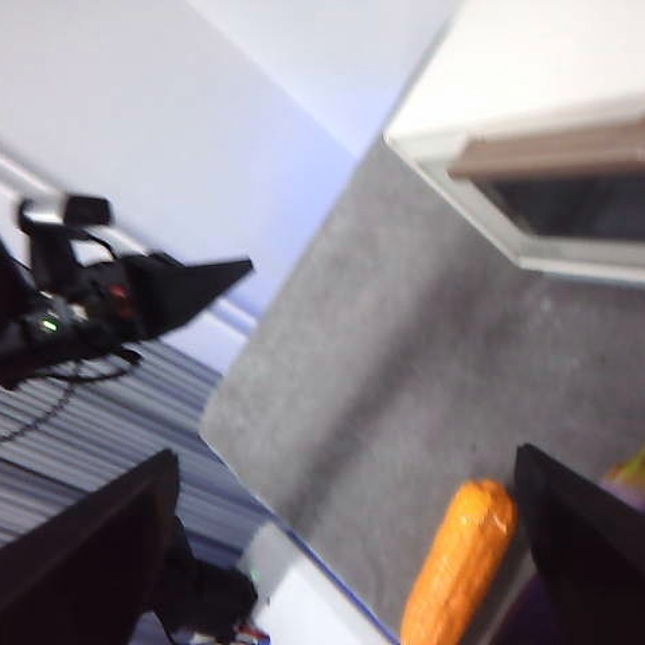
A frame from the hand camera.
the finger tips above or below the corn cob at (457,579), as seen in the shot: above
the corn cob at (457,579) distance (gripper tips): 314 mm
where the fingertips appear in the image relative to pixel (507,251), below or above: below
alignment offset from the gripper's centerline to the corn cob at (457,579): right by 72 mm; down by 228 mm
